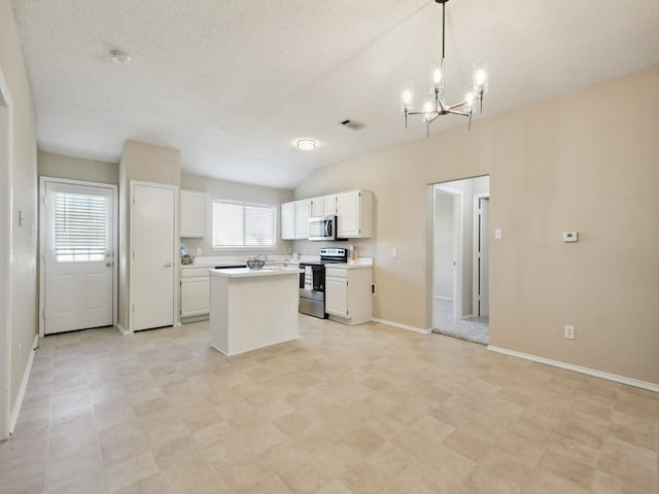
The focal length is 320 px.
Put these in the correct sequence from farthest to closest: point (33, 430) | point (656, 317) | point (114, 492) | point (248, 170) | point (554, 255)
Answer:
point (248, 170) → point (554, 255) → point (656, 317) → point (33, 430) → point (114, 492)

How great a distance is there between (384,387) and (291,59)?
2.87 metres

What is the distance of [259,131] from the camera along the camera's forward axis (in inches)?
168

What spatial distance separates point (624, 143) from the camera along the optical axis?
288 cm

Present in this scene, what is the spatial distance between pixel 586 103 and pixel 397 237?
259 centimetres

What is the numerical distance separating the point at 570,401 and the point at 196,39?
399cm

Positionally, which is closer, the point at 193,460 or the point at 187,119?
the point at 193,460

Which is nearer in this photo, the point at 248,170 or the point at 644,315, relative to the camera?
the point at 644,315

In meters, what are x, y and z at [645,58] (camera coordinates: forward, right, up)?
(2.59, 2.56, 1.54)

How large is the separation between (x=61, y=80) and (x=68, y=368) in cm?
276

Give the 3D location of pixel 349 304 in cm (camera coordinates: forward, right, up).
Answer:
(486, 31, -87)

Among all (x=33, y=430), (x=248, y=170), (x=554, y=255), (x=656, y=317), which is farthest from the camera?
(x=248, y=170)

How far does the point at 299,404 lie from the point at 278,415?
0.65 feet

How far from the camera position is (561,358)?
10.6 feet

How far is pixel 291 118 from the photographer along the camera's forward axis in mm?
3869

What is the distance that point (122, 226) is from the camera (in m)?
4.61

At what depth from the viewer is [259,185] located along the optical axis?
263 inches

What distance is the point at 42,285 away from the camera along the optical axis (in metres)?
4.46

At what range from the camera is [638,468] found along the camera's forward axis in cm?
177

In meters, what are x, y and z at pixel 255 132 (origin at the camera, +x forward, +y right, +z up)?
(4.29, -0.99, 1.54)

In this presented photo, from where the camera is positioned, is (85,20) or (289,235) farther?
(289,235)

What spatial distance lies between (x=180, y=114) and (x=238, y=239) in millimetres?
3063

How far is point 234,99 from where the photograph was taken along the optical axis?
3.35 meters
